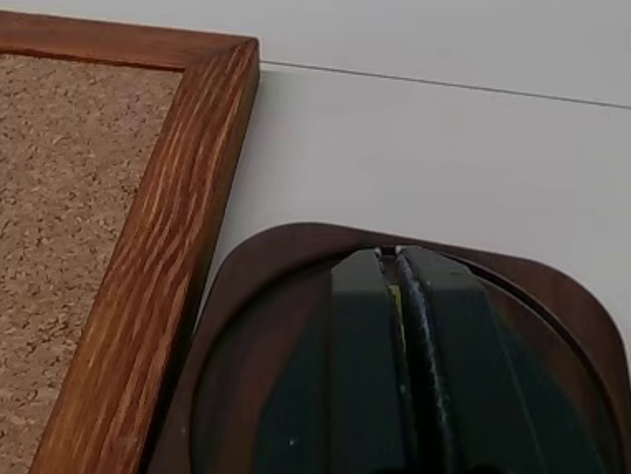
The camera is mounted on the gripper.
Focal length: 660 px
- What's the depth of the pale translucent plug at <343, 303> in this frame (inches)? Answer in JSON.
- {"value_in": null}
- What's the camera's distance to the dark reddish-brown tray at <580, 312> (inches)? Answer in JSON.
- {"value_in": 5.2}
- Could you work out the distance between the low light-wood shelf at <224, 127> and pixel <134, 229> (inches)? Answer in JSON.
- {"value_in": null}
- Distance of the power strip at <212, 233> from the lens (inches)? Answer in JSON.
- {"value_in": null}
